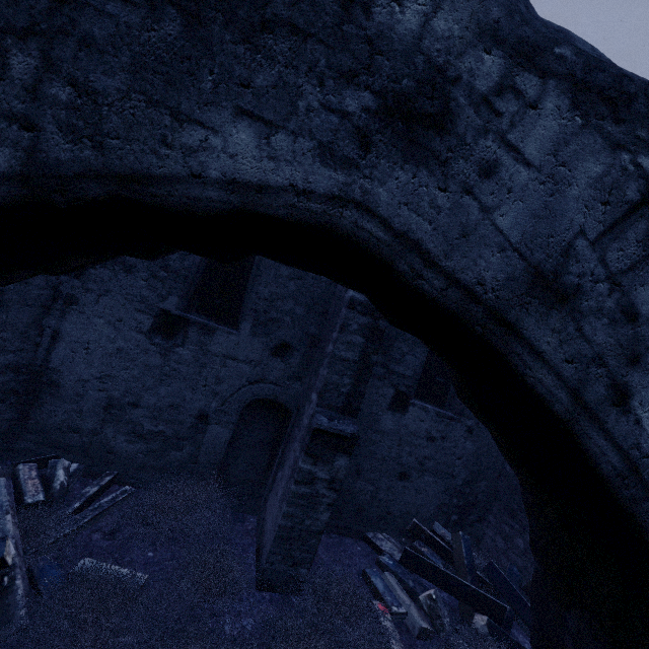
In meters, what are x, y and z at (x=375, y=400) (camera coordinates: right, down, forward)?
(0.92, 1.35, 5.81)

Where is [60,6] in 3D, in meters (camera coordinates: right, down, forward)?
(-0.87, -1.05, 1.07)

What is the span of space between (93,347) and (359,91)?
17.4ft

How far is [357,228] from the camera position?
123 centimetres

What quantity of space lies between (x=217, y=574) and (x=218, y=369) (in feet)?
8.78

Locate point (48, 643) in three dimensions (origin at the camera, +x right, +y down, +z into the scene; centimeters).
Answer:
(-222, 256, 261)

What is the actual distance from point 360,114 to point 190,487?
17.5 feet

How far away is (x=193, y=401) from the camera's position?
5195 mm

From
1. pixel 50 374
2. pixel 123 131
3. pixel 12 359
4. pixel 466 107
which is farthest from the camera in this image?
pixel 50 374

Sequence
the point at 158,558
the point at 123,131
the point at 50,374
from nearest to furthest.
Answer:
the point at 123,131
the point at 158,558
the point at 50,374

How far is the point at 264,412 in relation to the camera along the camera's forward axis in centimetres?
543

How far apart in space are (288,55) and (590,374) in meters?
1.69

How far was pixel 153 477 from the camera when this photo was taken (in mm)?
5117

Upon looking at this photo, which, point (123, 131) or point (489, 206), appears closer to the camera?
point (123, 131)

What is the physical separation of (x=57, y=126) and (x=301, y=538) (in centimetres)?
458

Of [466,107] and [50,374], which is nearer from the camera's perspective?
[466,107]

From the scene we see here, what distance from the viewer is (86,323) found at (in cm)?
486

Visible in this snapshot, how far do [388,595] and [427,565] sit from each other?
86 centimetres

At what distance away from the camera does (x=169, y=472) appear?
5164 millimetres

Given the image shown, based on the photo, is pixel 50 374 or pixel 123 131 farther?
pixel 50 374

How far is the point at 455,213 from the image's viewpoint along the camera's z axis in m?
1.25

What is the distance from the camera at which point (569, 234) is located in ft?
4.24

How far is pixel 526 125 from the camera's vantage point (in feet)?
4.18
